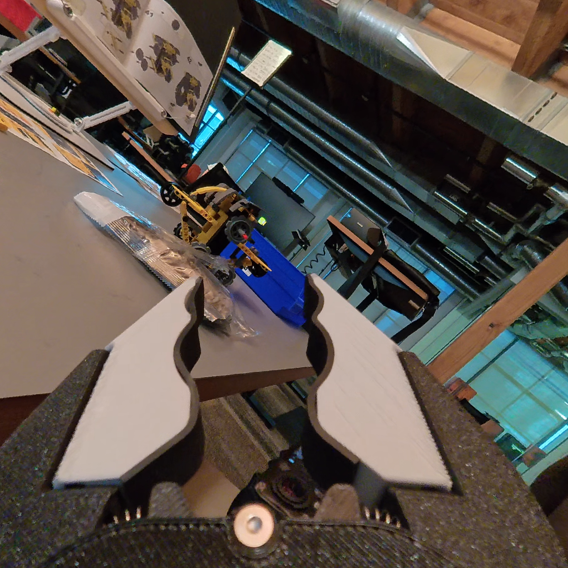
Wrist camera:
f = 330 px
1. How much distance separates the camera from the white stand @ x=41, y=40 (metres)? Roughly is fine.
Approximately 0.49 metres.
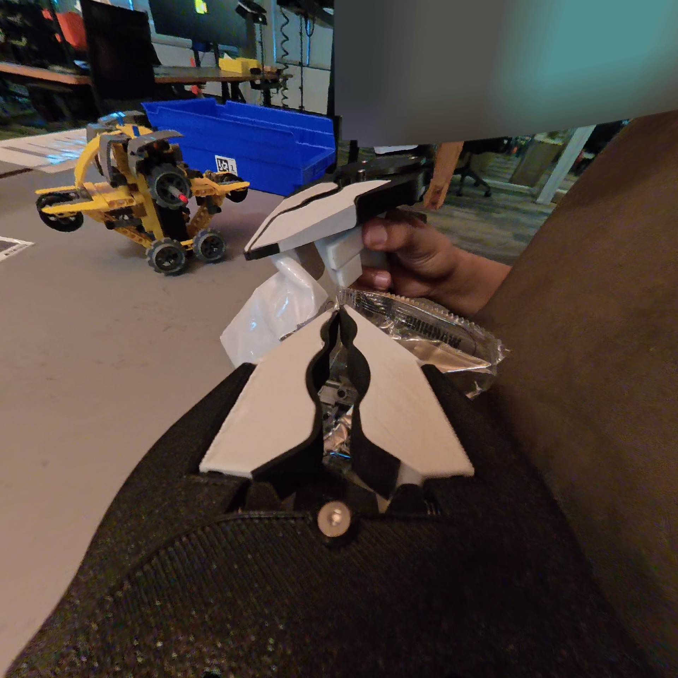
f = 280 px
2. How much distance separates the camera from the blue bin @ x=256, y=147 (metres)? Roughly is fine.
Approximately 0.48 metres.
